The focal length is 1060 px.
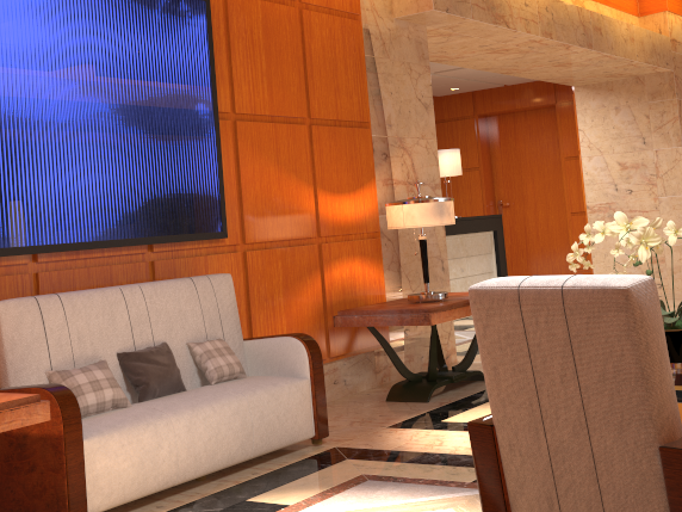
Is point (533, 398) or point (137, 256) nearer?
point (533, 398)

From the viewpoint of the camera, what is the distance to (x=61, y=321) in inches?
192

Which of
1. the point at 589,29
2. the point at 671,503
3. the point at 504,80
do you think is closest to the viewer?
the point at 671,503

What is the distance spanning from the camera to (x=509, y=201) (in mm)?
16244

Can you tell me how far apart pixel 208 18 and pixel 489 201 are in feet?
34.5

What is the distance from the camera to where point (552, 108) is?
15.7 m

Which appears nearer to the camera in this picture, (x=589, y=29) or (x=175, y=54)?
(x=175, y=54)

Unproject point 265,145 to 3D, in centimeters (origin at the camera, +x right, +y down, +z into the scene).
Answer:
(-48, -70, 664)

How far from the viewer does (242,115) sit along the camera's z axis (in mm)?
6507

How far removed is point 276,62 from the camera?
6.78 metres

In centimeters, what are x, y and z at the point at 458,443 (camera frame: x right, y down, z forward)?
(59, 94, 552)

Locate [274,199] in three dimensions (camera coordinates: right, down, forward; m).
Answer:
(-0.42, -0.36, 6.70)

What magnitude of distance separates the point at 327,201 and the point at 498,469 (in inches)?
172

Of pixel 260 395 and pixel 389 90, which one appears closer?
pixel 260 395

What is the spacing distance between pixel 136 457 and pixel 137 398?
0.61 metres

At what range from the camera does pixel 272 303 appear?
6.62 meters

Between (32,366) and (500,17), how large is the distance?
5.66 meters

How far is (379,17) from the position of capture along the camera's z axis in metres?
7.99

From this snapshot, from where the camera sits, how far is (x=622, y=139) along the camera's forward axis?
13481 millimetres

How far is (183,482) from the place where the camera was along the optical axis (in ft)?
15.9

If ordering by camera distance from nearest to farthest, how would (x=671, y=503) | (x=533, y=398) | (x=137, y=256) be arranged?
(x=671, y=503) < (x=533, y=398) < (x=137, y=256)

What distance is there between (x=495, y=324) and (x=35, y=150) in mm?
2979

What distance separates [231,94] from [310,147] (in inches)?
33.6
